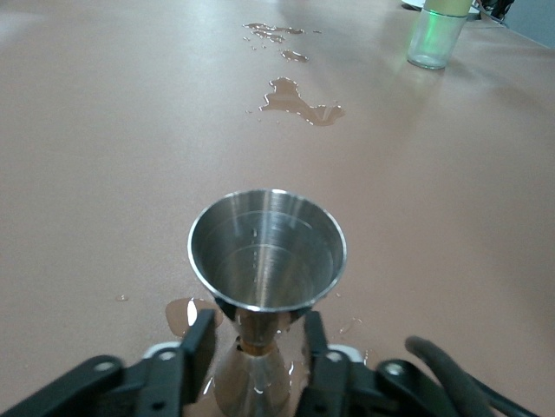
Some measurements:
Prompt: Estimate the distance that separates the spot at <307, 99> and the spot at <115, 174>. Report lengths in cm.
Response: approx 26.5 cm

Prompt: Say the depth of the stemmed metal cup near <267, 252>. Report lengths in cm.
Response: Its depth is about 13.0 cm.

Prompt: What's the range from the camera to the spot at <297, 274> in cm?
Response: Approximately 12.4 cm.

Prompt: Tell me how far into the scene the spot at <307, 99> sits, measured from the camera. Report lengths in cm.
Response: It's about 45.1 cm away.

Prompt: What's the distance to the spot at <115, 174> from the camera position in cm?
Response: Estimated at 30.1 cm.

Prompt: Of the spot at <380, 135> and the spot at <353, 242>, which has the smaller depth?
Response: The spot at <353, 242> is closest.

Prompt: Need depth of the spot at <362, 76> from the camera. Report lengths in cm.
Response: That's 53.4 cm.

